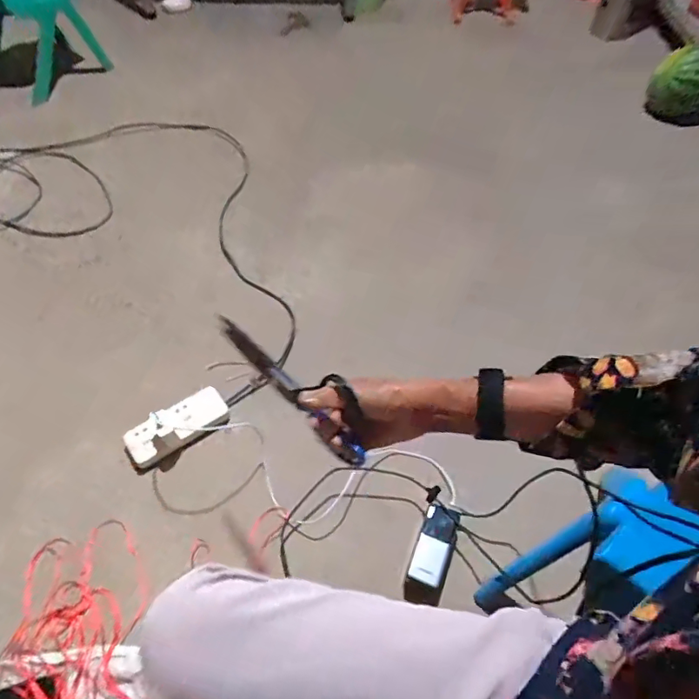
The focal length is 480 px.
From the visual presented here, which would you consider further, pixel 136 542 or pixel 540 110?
pixel 136 542

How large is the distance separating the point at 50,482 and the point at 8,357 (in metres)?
0.351

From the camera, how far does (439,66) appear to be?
0.619 meters

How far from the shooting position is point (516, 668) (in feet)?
1.093

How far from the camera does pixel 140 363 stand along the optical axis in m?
1.114

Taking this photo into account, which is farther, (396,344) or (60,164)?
(60,164)

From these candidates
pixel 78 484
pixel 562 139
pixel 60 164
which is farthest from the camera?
pixel 60 164

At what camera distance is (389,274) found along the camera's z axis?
3.576 ft

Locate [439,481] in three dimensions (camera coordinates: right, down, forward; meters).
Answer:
(0.155, 0.228, 0.827)

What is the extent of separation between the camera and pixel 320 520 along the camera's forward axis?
0.828 m

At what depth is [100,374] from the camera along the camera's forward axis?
1.076m

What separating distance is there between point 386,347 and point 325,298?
0.690 ft

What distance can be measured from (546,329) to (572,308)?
0.077 meters

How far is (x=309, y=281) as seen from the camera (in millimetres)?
1166

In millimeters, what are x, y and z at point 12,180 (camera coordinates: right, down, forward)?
(-1035, -517, 1483)

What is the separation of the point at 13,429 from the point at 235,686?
984 millimetres

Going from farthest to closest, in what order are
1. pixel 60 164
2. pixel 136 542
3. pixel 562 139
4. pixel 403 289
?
pixel 60 164 > pixel 403 289 > pixel 136 542 > pixel 562 139

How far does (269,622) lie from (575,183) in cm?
81.4

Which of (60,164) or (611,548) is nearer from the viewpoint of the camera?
(611,548)

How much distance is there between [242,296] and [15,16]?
1.592m

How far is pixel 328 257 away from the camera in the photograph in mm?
1100

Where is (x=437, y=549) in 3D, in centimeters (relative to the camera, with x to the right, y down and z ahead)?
(14.0, 31.8, 75.6)

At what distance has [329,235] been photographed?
1045 millimetres
